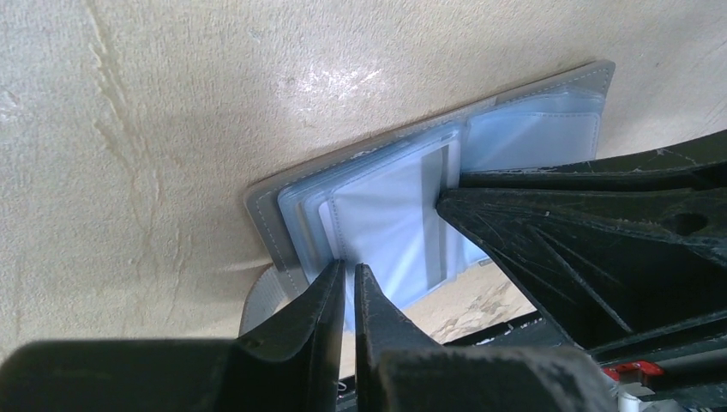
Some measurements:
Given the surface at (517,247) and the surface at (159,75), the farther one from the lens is the surface at (517,247).
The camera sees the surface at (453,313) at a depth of 9.9 inches.
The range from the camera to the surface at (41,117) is 3.5 inches.
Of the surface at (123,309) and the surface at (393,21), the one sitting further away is the surface at (123,309).
